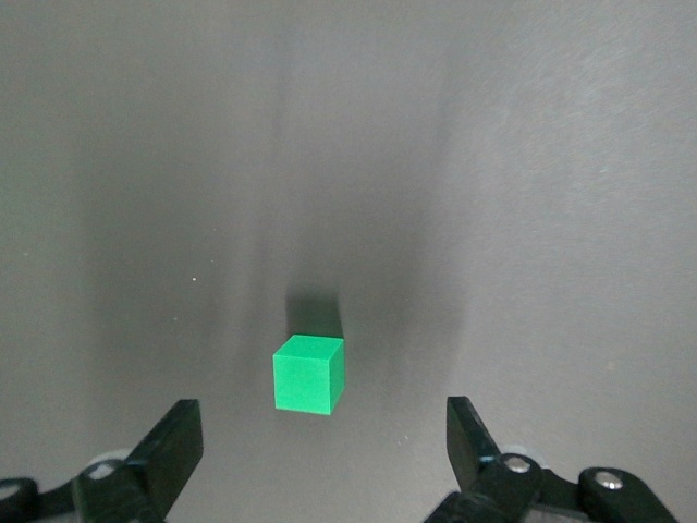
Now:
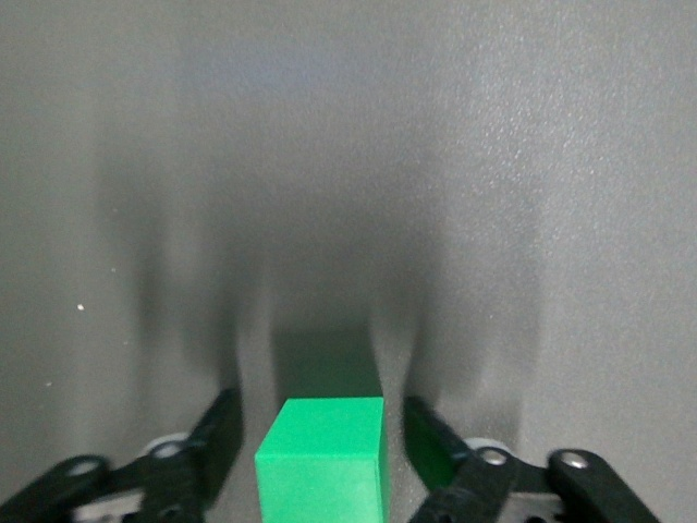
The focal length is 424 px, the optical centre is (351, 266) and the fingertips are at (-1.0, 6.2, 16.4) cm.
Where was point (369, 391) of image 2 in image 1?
[336, 334]
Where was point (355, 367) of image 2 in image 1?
[330, 321]
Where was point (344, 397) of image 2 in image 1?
[323, 336]
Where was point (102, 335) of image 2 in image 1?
[204, 294]
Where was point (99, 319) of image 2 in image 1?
[203, 287]
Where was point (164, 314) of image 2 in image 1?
[233, 286]
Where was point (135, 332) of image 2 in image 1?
[220, 295]
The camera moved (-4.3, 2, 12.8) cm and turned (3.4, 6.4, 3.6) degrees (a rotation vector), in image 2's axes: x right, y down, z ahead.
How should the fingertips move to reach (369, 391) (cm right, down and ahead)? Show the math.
Match in image 1: (336, 334)
Lens distortion: small
Corrected for the turn = (336, 334) rotated by (-3.4, -6.4, -3.6) degrees = (293, 363)
Shift in x = 293 - 369 = -76 px
Pixels from centre = 293 - 351 = -58 px
Depth = (focal length * move right - pixels from centre * move ahead) / shift = (424 * (-4.3) - (-58) * 12.8) / (-76) = (-1823.2 - (-742.4)) / (-76) = -1080.8 / (-76) = 14.2 cm
Right of the camera = (x - centre x) * depth / focal length = (369 - 351) * 14.2 / 424 = 0.6 cm
Down from the camera = (y - centre y) * depth / focal length = (391 - 266) * 14.2 / 424 = 4.2 cm
From the fingertips = (right, down, depth) - fingertips = (0.6, 4.2, 14.2) - (-1.0, 6.2, 16.4) = (1.6, -2.0, -2.2) cm
Between the fingers? no
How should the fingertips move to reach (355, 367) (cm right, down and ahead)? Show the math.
Match in image 1: (330, 321)
Lens distortion: small
Corrected for the turn = (330, 321) rotated by (-3.4, -6.4, -3.6) degrees = (286, 350)
Shift in x = 286 - 355 = -69 px
Pixels from centre = 286 - 351 = -65 px
Depth = (focal length * move right - pixels from centre * move ahead) / shift = (424 * (-4.3) - (-65) * 12.8) / (-69) = (-1823.2 - (-832)) / (-69) = -991.2 / (-69) = 14.4 cm
Right of the camera = (x - centre x) * depth / focal length = (355 - 351) * 14.4 / 424 = 0.1 cm
Down from the camera = (y - centre y) * depth / focal length = (367 - 266) * 14.4 / 424 = 3.4 cm
From the fingertips = (right, down, depth) - fingertips = (0.1, 3.4, 14.4) - (-1.0, 6.2, 16.4) = (1.1, -2.8, -2.0) cm
Between the fingers? no
